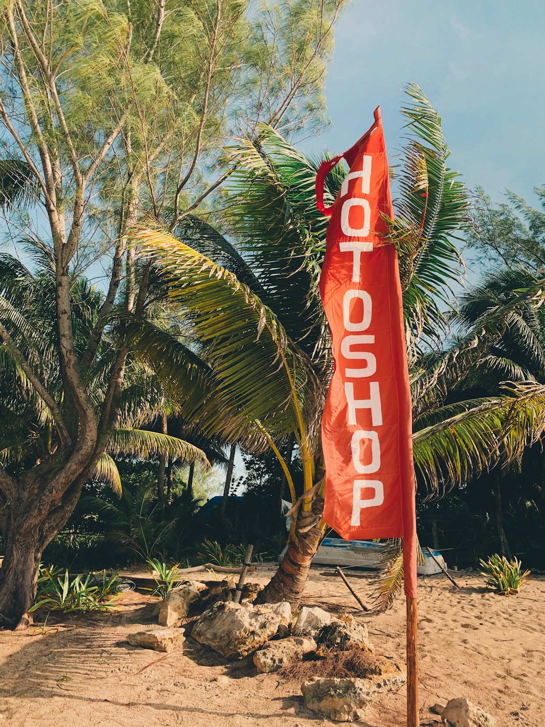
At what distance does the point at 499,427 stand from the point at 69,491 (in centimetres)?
630

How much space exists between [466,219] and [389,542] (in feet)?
14.9

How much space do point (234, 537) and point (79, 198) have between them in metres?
11.7

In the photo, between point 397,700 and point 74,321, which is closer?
point 397,700

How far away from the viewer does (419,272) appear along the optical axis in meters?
7.29

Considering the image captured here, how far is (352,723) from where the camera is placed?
5.08 metres

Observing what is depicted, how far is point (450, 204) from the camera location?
23.0 feet

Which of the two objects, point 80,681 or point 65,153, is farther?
point 65,153

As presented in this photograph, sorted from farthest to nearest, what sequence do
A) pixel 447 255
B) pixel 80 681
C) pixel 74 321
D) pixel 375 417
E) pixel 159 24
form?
1. pixel 74 321
2. pixel 159 24
3. pixel 447 255
4. pixel 80 681
5. pixel 375 417

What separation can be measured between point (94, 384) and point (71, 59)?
256 inches

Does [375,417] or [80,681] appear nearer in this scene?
[375,417]

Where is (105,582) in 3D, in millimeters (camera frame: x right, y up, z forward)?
(-2677, -3509, 9133)

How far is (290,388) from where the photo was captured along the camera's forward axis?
6973mm

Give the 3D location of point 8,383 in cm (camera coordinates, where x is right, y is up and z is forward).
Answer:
(-561, -42, 1211)

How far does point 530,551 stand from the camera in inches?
512

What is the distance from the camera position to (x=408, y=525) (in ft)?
15.8

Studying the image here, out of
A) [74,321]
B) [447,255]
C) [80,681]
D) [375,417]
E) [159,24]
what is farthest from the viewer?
[74,321]

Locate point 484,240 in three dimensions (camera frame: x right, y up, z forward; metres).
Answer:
(7.31, 4.25, 19.66)

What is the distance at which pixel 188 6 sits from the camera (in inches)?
345

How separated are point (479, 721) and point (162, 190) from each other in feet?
28.3

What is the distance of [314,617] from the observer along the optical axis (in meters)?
6.88

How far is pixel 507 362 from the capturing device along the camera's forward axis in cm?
1328

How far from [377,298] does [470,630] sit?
527cm
